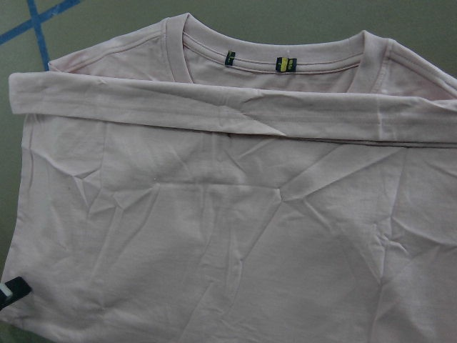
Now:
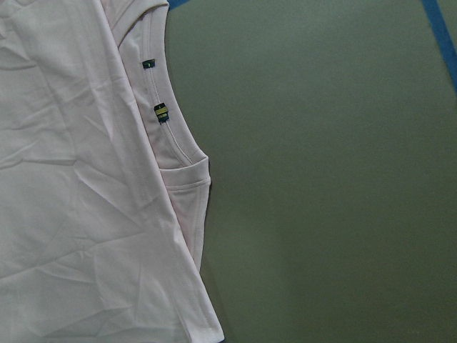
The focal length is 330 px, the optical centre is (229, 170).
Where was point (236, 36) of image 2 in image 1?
out of view
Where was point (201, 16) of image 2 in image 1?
out of view
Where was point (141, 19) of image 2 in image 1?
out of view
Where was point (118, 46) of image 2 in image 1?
out of view
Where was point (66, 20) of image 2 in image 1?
out of view
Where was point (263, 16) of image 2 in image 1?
out of view
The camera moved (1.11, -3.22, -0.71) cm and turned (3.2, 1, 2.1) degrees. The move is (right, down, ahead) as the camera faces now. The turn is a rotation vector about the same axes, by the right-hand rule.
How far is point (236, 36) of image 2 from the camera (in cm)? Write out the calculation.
Match in image 1: out of view, so can't triangulate
Depth by eye ≈ 30.0 cm
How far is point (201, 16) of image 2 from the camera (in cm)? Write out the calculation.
Match in image 1: out of view, so can't triangulate
Depth by eye ≈ 30.9 cm
